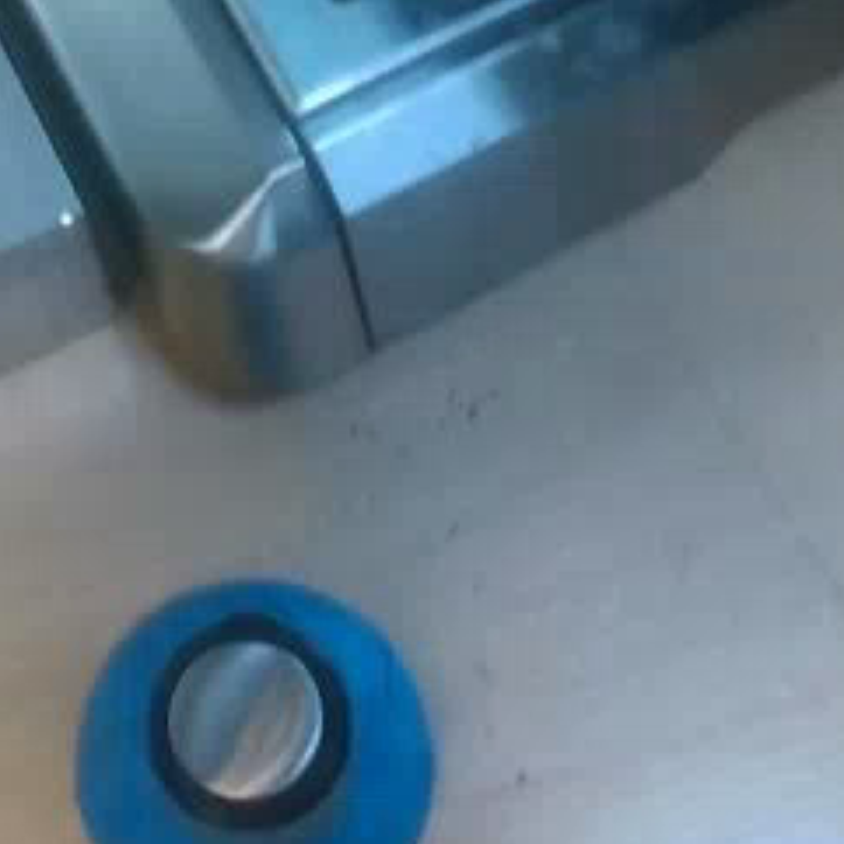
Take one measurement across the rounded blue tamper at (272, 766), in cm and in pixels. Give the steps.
Actual span ~ 4.9 cm
Edges: (78, 766), (432, 766)
Span in the image = 432 - 78 = 354 px
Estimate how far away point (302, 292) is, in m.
0.288
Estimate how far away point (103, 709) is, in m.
0.302
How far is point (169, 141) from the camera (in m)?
0.281
